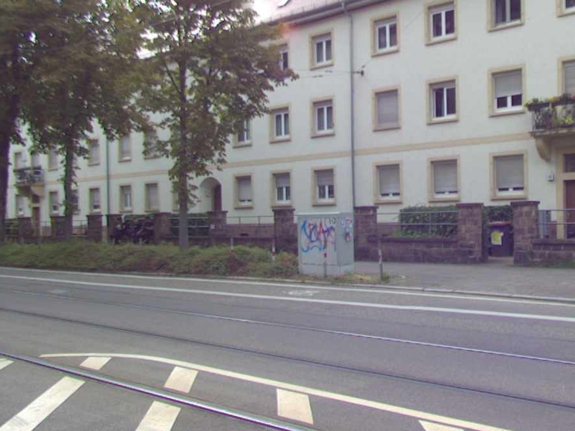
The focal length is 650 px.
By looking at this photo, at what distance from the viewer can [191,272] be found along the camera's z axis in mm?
17568

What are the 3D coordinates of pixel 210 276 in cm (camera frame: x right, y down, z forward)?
(-190, 152, 1696)

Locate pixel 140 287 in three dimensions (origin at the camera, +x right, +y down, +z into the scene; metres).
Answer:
(-3.20, 1.56, 15.05)

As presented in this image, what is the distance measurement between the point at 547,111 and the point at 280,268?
36.6 ft

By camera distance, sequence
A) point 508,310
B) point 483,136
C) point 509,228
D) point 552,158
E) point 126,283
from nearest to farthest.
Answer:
1. point 508,310
2. point 126,283
3. point 509,228
4. point 552,158
5. point 483,136

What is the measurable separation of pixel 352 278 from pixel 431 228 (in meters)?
4.52

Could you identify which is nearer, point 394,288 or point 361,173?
point 394,288

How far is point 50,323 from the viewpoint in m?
10.1

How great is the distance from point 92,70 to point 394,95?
1134 centimetres

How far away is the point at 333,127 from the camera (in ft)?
92.7

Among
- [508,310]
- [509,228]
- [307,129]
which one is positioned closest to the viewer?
[508,310]

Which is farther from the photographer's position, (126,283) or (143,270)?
(143,270)

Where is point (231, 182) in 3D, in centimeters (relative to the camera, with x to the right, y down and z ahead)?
(-272, -163, 3339)

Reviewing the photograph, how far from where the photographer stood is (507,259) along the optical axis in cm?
1770

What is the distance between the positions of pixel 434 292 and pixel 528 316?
3.78 m

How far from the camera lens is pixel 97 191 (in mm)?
43109

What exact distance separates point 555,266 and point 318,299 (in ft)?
22.2

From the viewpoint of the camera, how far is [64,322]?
10.2 meters

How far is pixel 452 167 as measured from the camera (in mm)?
24136

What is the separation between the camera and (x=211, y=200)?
3551 centimetres

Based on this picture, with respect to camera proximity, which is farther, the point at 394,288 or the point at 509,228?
the point at 509,228

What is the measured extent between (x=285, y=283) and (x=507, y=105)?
477 inches

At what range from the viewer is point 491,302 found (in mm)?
10295
